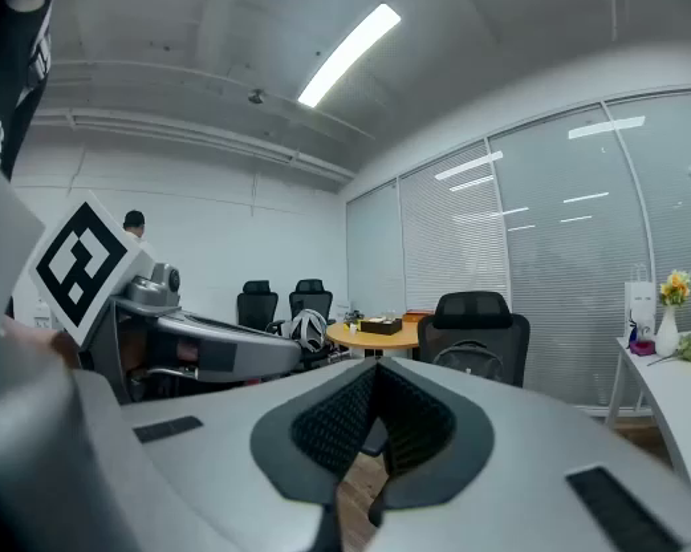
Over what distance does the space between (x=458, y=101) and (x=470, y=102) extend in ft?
0.503

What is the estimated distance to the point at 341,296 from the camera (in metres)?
3.119

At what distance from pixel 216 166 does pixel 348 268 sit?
7.926 feet

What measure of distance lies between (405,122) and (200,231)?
9.572 ft

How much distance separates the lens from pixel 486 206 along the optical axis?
138.0 cm

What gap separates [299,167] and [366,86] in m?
1.396

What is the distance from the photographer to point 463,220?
5.148 feet

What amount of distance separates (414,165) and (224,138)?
2260mm

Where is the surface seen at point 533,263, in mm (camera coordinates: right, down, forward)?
(1373, -77, 1091)

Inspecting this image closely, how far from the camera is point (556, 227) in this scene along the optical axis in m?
0.929

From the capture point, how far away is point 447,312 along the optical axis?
0.848 m

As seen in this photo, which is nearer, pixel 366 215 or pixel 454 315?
pixel 454 315

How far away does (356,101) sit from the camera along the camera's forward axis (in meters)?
2.232

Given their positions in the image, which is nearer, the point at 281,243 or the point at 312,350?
the point at 312,350

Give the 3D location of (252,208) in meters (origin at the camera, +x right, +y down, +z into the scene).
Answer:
(-1.298, -0.901, 2.623)

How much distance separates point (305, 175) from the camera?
3006 millimetres

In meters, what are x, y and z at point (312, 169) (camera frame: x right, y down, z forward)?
(-0.517, -1.539, 2.716)

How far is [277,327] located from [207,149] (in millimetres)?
2617

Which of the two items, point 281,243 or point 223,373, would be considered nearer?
point 223,373

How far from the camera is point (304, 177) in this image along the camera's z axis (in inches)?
118.09

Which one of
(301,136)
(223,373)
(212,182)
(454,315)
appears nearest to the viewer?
(223,373)

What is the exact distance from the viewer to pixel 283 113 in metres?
2.203

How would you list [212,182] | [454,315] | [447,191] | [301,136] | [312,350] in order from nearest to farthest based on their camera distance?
[454,315]
[447,191]
[312,350]
[212,182]
[301,136]
